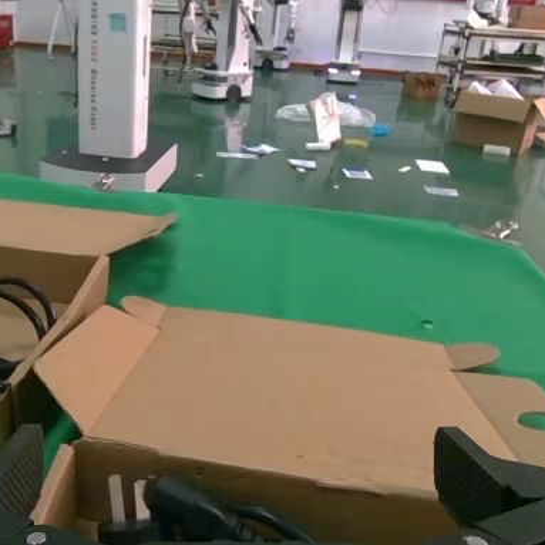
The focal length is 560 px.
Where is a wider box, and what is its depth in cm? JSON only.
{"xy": [495, 120], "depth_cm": 430.9}
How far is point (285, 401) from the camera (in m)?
0.350
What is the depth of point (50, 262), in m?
0.497
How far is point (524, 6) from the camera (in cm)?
566.7
